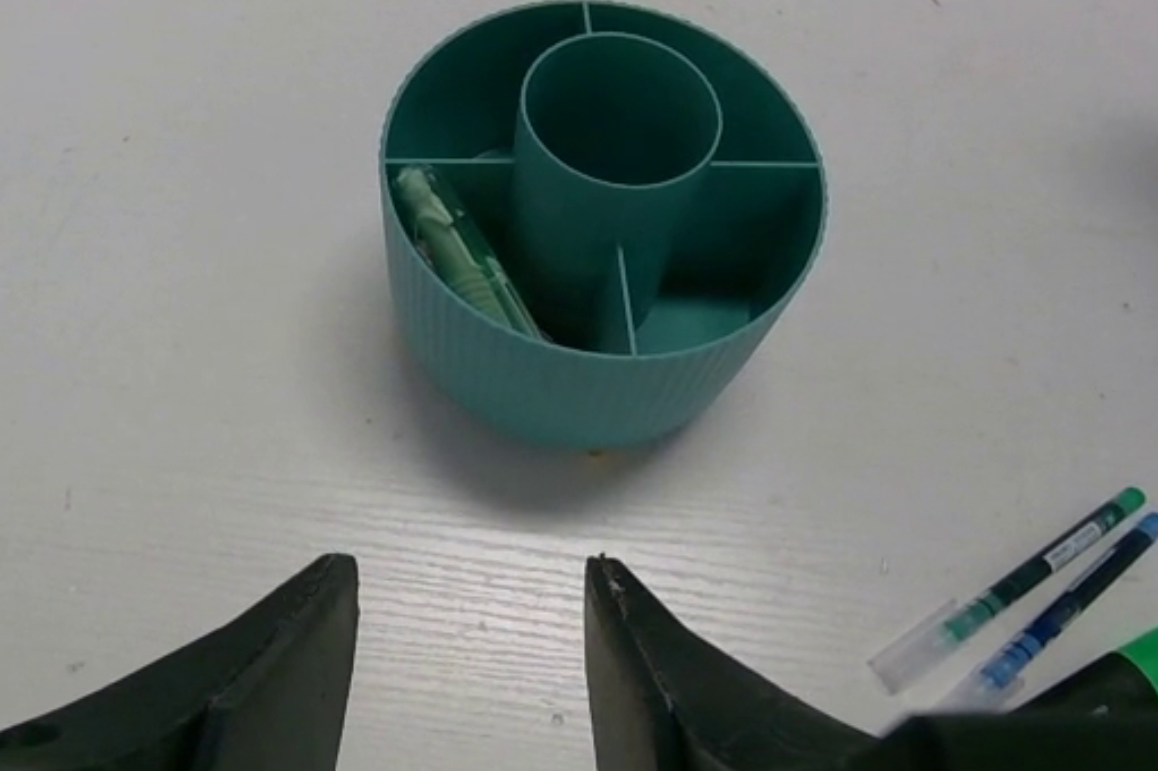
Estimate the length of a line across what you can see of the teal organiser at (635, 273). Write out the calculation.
Real size ≈ 15.9 cm
Edge pixels: (602, 3), (602, 447)
Apparent size = 447 − 3 = 444 px
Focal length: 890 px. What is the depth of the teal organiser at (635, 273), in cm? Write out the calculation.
Distance from the camera = focal length × real size / apparent size = 890 × 15.9 / 444 = 31.9 cm
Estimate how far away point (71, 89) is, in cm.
40.2
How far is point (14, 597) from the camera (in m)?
0.315
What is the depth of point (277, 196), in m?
0.388
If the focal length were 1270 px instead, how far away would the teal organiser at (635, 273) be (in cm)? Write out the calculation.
Distance from the camera = focal length × real size / apparent size = 1270 × 15.9 / 444 = 45.5 cm
